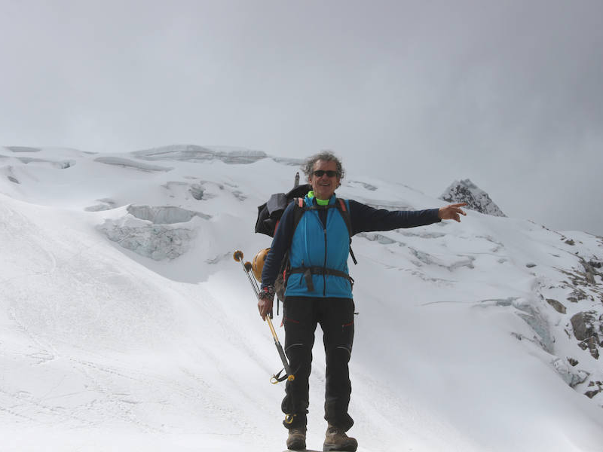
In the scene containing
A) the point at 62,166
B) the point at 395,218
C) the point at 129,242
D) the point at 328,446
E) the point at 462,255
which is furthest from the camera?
the point at 62,166

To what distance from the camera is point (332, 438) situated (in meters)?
3.96

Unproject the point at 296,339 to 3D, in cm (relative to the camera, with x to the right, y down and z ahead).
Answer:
(-4, 103, 423)

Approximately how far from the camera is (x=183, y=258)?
20.5 metres

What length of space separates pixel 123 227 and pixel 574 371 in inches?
839

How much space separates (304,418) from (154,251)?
17265mm

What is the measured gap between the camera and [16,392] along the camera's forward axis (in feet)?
20.7

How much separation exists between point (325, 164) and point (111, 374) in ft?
20.9

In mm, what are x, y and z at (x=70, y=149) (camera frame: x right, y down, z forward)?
(-23790, -7877, 47627)

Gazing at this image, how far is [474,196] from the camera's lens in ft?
261

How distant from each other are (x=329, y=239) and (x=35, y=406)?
15.5 ft

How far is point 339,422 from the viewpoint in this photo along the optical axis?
159 inches

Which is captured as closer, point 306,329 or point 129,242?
point 306,329

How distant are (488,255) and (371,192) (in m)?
16.3

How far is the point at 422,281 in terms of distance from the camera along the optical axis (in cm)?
2486

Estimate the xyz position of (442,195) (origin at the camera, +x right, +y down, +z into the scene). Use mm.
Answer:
(24211, -5228, 80175)

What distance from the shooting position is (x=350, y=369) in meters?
15.0

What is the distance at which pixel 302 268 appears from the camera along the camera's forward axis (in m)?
4.36

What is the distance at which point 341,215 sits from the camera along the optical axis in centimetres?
458

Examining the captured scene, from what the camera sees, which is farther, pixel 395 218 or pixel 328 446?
pixel 395 218

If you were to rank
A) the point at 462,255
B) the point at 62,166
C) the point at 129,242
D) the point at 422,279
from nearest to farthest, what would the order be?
1. the point at 129,242
2. the point at 422,279
3. the point at 462,255
4. the point at 62,166

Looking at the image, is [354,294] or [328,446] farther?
[354,294]

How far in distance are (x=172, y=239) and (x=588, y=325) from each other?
21.7 meters
